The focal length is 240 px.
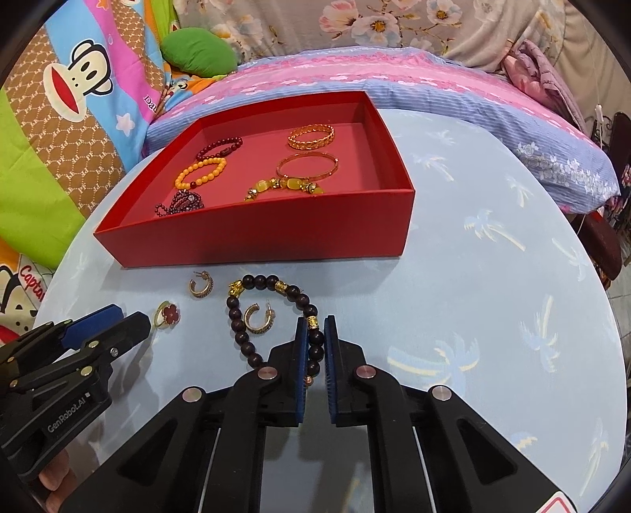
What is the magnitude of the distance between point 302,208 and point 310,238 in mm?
22

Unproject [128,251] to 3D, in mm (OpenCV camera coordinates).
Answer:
(-151, -11, 154)

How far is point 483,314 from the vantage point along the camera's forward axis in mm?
116

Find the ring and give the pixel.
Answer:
(168, 314)

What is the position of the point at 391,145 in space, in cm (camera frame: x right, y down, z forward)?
(5.0, -8.0, 14.3)

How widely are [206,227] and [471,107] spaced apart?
465mm

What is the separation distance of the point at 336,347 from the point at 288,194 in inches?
5.72

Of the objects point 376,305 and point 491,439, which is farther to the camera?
point 376,305

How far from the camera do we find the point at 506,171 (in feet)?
0.649

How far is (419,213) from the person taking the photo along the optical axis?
16.9cm

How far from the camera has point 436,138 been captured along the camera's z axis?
24.6cm

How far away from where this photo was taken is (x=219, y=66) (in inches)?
25.00

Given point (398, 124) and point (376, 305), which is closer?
point (376, 305)

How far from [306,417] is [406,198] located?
11.5 cm

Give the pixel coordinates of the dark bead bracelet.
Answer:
(301, 301)

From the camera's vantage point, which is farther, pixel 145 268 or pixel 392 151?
pixel 145 268

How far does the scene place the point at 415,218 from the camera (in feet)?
0.545

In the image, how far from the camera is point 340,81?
36.2 centimetres

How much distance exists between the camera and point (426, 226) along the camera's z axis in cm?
16.0
